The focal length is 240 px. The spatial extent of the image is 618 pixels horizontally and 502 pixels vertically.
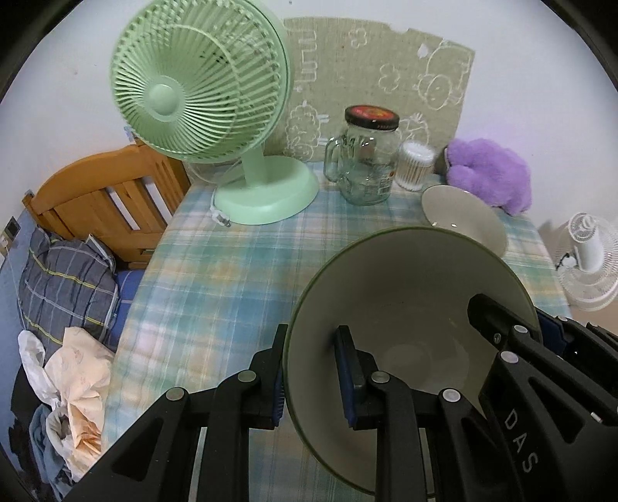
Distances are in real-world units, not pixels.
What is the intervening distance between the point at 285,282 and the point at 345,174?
17.2cm

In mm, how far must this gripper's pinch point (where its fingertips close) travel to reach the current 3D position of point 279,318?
126

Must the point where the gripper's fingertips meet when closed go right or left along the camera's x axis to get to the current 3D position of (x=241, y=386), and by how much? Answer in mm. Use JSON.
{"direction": "left", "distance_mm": 23}

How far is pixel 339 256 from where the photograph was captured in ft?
0.360

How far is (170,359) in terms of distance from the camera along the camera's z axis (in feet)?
0.720

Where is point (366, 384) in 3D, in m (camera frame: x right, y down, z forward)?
(0.019, 0.041, 0.075)

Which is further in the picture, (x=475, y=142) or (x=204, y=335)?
(x=475, y=142)

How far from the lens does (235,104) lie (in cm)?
15.7

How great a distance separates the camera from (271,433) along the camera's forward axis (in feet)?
0.596

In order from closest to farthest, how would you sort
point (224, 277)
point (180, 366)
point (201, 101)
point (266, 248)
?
point (201, 101), point (180, 366), point (224, 277), point (266, 248)

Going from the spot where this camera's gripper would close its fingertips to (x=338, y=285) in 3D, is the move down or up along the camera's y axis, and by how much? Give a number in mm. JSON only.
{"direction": "up", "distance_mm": 26}

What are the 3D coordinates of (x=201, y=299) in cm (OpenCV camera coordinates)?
(-13.3, 3.7, 26.4)

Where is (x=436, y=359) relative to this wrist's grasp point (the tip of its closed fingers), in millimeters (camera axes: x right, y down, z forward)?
(85, 26, 6)

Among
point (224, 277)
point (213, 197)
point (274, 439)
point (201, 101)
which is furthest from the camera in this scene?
point (213, 197)

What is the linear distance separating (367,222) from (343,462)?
0.302 meters

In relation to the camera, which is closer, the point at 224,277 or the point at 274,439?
the point at 274,439

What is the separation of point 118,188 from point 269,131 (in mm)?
519

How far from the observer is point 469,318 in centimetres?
11.6

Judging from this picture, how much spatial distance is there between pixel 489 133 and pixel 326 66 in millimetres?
336

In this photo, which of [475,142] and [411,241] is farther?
[475,142]

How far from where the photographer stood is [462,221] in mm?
277

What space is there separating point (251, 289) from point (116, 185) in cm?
52.1

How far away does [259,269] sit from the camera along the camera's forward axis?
287 mm

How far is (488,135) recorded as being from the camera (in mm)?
316

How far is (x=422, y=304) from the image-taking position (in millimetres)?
139

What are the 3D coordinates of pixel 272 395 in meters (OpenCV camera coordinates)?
(-0.013, 0.042, 0.071)

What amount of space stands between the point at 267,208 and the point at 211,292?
5.57 inches
